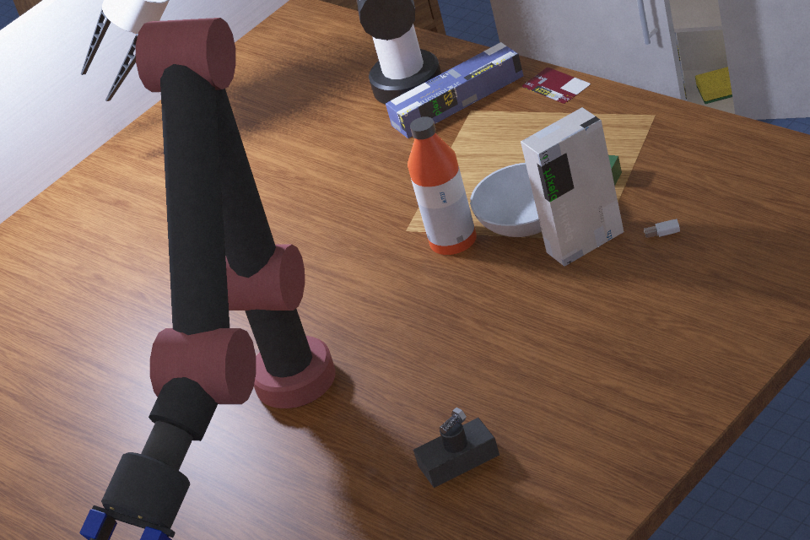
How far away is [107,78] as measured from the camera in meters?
2.930

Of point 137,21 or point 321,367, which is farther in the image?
point 137,21

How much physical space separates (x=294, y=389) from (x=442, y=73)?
0.637 m

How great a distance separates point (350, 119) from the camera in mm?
2861

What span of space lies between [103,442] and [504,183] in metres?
0.618

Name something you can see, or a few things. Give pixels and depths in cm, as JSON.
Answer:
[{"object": "cylinder", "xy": [455, 439], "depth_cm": 222.3}]

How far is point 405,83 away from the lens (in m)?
2.835

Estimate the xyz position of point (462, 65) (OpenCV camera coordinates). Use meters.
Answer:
(0.082, -0.289, 2.830)

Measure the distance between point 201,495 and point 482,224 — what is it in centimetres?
51.7

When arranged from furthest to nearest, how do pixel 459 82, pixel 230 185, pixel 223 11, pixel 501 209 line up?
pixel 223 11 → pixel 459 82 → pixel 501 209 → pixel 230 185

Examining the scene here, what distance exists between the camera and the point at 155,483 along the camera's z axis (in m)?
1.950

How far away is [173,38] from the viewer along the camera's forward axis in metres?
2.125

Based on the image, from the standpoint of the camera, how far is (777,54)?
3804mm

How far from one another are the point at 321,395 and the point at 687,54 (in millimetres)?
1880

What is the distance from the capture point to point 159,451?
1.976 meters

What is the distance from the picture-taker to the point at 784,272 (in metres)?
2.393

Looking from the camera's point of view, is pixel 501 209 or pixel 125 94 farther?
pixel 125 94

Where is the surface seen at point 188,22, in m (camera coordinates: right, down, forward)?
(-0.231, -0.264, 2.136)
